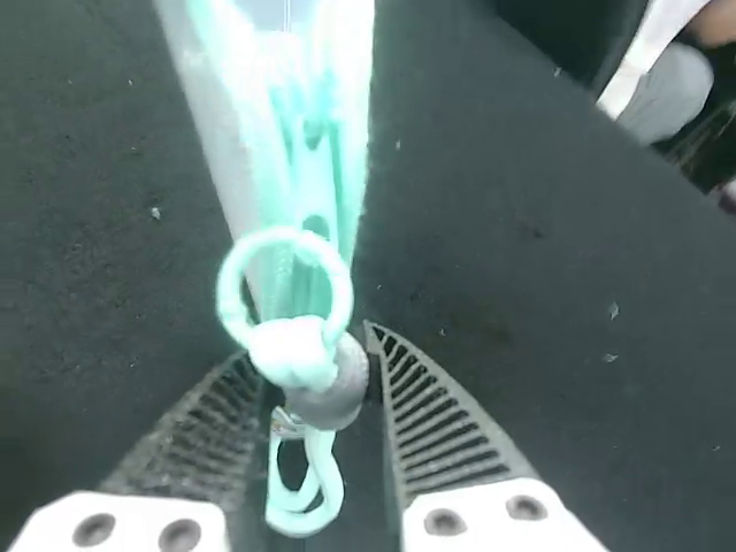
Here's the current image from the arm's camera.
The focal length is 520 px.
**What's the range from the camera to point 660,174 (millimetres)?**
~425 millimetres

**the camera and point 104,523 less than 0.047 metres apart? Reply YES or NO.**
NO

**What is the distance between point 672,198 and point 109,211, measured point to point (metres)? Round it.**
~0.40 metres

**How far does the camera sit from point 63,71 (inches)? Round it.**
~13 inches

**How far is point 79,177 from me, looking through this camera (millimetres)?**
~287 millimetres

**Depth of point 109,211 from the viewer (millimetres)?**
~281 millimetres

